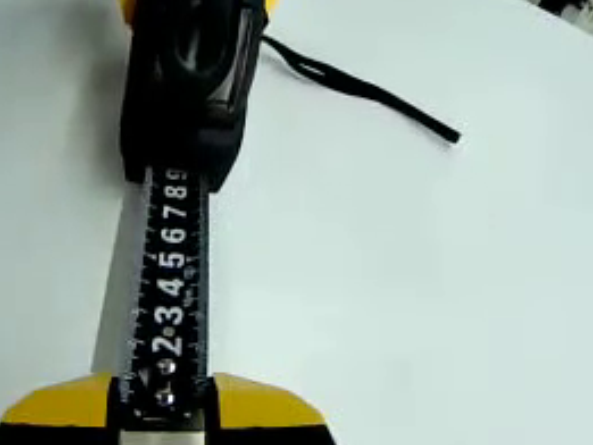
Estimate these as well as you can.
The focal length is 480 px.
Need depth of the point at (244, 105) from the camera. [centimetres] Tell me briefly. Along the camera's viewing axis, the point at (244, 105) is 16.0 cm out.
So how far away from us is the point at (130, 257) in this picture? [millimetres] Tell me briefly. The point at (130, 257) has a depth from the camera of 161 mm.
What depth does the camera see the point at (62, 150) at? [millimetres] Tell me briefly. From where the picture was taken, the point at (62, 150) is about 176 mm away.
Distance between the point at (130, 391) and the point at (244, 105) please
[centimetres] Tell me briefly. Going straight from the point at (130, 391) to the point at (244, 105) covers 9.9 cm.
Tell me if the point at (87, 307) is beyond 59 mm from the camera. yes
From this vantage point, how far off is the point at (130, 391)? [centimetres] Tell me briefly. The distance between the lens and the point at (130, 391) is 11.3 cm.
